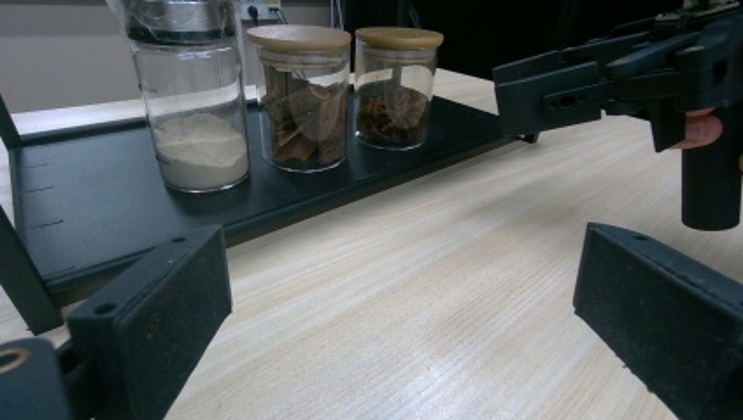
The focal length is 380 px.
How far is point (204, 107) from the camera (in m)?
0.210
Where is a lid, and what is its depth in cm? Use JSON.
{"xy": [290, 39], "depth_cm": 22.8}
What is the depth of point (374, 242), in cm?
22.0
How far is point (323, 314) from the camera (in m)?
0.172
